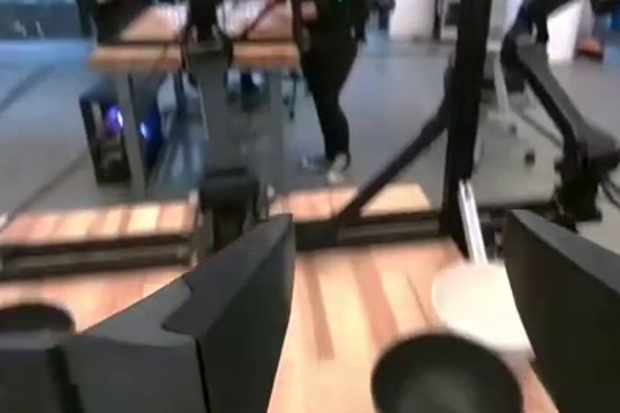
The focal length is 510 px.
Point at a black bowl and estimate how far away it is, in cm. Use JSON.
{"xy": [443, 380], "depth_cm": 53.5}
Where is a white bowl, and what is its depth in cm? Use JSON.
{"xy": [472, 290], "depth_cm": 64.2}
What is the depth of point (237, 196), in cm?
74.1
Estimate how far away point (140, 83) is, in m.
2.031
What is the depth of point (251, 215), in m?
0.761
